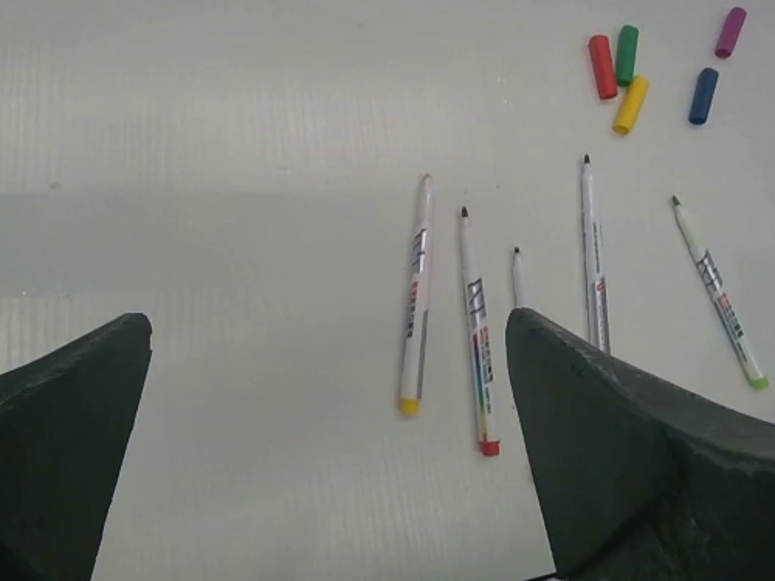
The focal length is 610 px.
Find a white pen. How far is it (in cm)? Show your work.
Pixel: (701, 256)
Opposite edges: (673, 195), (761, 387)
Size in pixels = sqrt((761 - 673)^2 + (387 - 195)^2) = 211 px
Actual size ≈ 13.5 cm
Depth = focal length * actual size / size in pixels = 610 * 13.5 / 211 = 39.0 cm
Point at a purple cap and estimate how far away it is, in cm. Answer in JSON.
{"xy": [735, 19], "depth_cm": 44.3}
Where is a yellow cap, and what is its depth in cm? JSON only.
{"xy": [636, 93], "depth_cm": 39.7}
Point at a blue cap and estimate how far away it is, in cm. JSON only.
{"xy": [709, 78], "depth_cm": 42.1}
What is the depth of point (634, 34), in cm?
40.6
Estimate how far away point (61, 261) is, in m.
0.277
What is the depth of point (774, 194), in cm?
43.0
